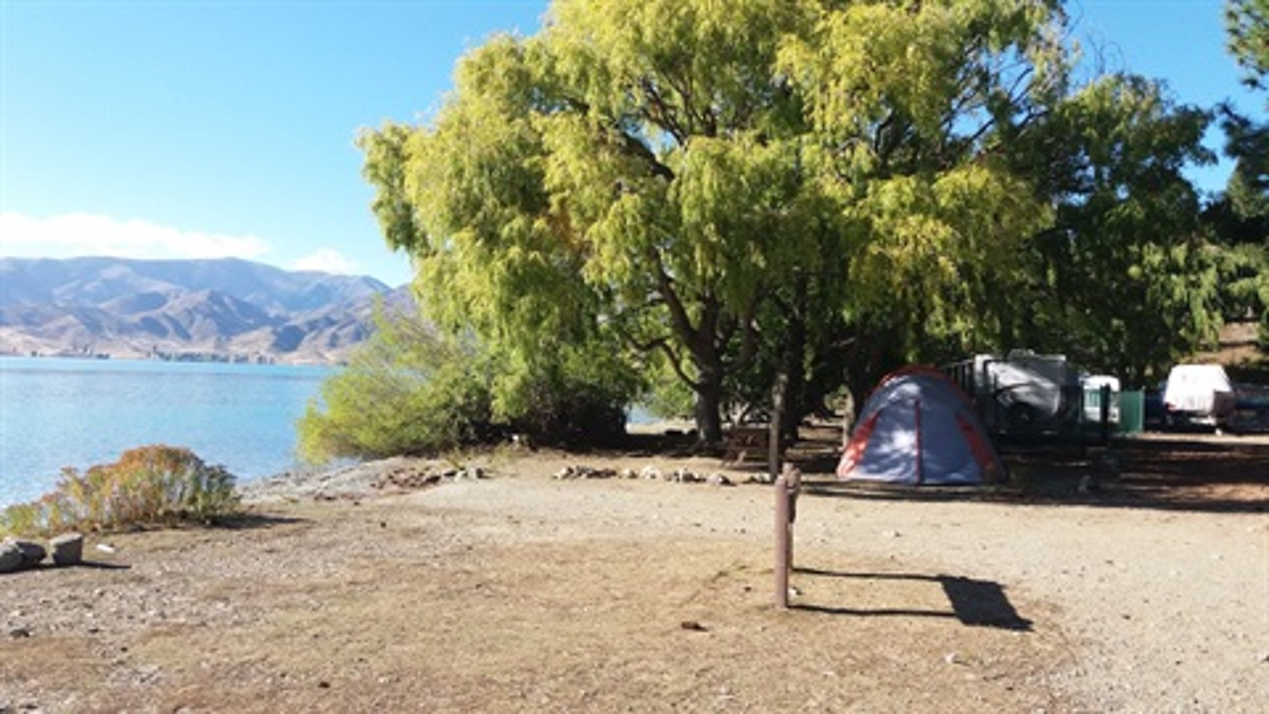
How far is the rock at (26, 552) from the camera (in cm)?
838.3
